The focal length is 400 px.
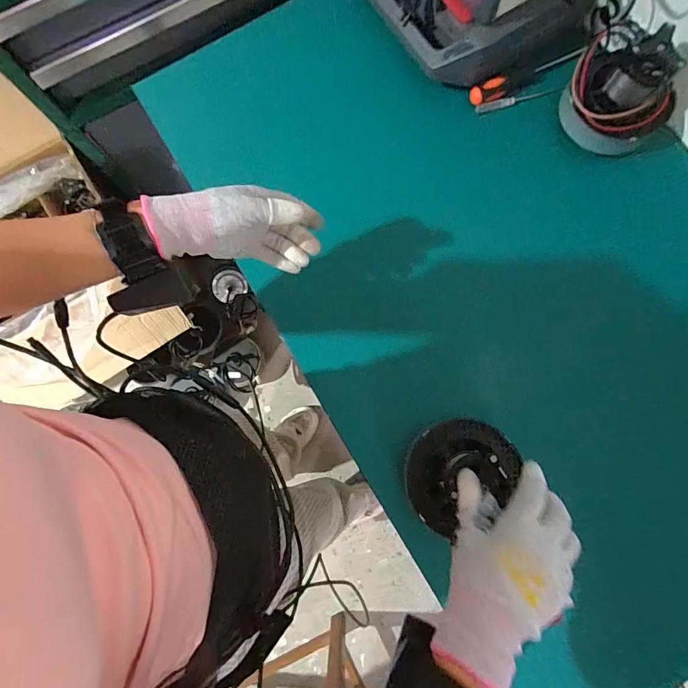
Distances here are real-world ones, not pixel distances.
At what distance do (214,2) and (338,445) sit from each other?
1.034 meters

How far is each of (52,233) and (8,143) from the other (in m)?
0.858

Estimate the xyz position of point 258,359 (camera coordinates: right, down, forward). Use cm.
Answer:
(-24.9, 4.5, 117.0)

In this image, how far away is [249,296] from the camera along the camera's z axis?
1.188 m

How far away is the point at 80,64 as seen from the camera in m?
0.608

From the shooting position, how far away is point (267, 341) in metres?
1.192

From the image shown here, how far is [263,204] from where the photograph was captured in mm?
360

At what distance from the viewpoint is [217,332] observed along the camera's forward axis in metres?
1.183

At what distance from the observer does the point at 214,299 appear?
119.5 centimetres

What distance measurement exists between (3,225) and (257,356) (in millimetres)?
878

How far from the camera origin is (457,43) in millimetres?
509

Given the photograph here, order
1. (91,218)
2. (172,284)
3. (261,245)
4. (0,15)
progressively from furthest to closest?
(172,284), (0,15), (261,245), (91,218)

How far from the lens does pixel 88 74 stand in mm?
626

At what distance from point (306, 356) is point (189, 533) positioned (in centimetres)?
25.4

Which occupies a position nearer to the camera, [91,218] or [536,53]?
[91,218]

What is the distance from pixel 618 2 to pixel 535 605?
2.240 feet

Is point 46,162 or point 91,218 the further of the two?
point 46,162

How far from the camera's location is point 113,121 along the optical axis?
67.9 centimetres

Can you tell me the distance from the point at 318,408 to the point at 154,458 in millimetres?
910

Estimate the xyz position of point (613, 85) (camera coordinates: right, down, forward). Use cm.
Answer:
(32.6, -31.3, 48.6)

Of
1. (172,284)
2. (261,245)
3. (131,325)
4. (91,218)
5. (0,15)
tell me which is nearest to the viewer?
(91,218)

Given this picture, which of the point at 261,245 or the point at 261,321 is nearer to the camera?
the point at 261,245

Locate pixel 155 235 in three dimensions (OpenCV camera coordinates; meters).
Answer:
(-0.161, -0.093, 0.343)
